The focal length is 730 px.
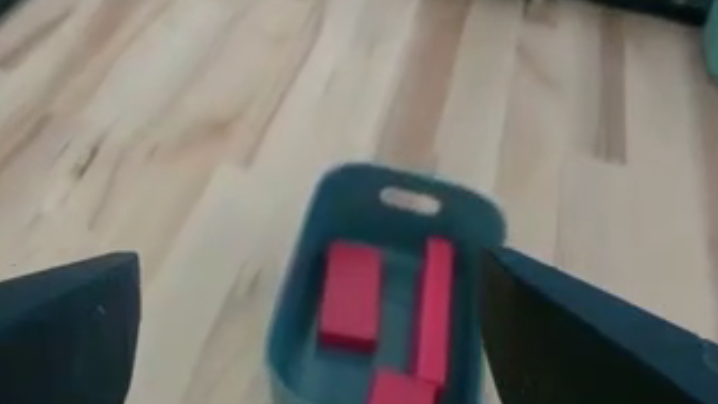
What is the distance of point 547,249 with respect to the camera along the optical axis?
0.484m

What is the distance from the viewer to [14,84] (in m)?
0.501

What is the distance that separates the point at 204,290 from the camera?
41.6 cm

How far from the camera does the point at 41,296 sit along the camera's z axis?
0.077 m

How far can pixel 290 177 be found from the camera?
0.488 meters

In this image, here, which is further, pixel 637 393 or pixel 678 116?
pixel 678 116

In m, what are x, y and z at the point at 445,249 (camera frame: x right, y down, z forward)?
(0.046, 0.026, 0.426)

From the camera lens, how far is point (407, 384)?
1.195ft

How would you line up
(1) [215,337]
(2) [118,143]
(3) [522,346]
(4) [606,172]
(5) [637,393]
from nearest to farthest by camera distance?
(5) [637,393] < (3) [522,346] < (1) [215,337] < (2) [118,143] < (4) [606,172]

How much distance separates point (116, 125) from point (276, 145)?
4.45 inches

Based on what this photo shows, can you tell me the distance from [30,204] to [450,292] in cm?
25.7

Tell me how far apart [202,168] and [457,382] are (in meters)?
0.212

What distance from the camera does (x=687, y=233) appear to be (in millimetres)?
515

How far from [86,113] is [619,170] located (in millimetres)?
377

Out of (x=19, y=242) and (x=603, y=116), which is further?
(x=603, y=116)

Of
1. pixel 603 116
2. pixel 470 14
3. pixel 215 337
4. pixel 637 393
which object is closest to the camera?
pixel 637 393

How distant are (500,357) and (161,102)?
45.2cm

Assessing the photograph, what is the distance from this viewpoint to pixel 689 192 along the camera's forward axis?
1.777 ft

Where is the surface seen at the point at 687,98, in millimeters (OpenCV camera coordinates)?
(255, -83, 619)

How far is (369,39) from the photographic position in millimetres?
607

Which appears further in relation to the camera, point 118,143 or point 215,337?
point 118,143

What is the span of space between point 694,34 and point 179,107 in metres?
0.460

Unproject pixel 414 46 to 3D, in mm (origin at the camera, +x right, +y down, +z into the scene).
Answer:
(43, -128, 609)
